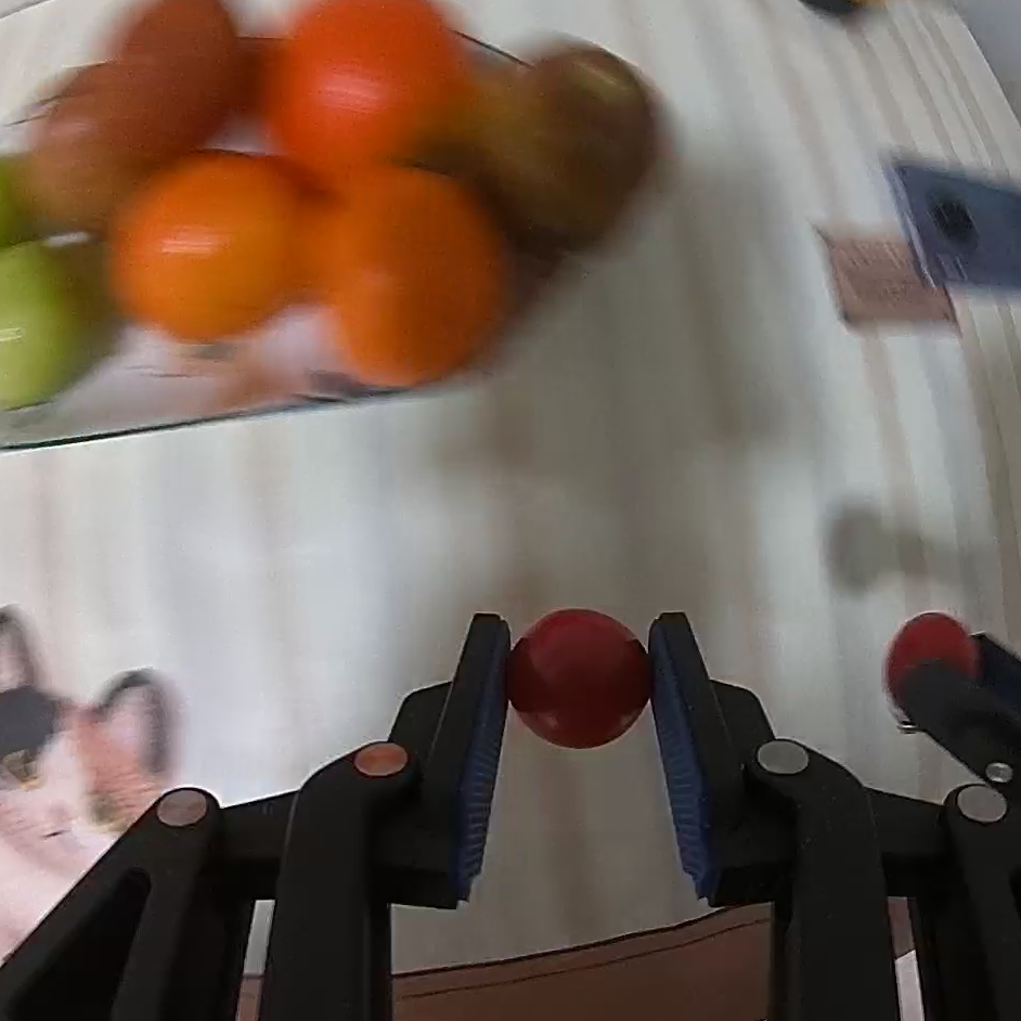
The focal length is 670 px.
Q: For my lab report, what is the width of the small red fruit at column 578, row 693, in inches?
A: 1.0 in
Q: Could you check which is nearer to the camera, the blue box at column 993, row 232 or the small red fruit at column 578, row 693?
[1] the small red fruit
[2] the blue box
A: 1
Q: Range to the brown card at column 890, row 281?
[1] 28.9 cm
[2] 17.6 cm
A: 1
